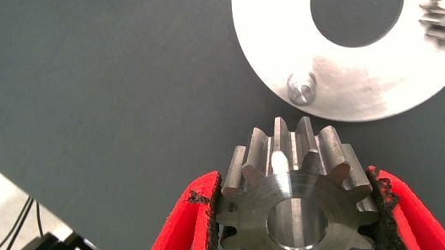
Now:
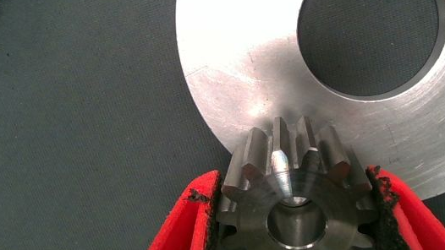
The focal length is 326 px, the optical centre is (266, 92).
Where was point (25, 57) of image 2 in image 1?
out of view
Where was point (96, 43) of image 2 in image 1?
out of view
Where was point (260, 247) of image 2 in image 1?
on the gripper
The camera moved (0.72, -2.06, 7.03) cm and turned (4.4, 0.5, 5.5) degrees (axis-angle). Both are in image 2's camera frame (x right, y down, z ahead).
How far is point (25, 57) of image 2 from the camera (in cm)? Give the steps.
In image 1: out of view, so can't triangulate
Depth by eye ≈ 13.0 cm
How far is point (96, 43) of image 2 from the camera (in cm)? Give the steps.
In image 1: out of view, so can't triangulate
Depth by eye ≈ 12.7 cm
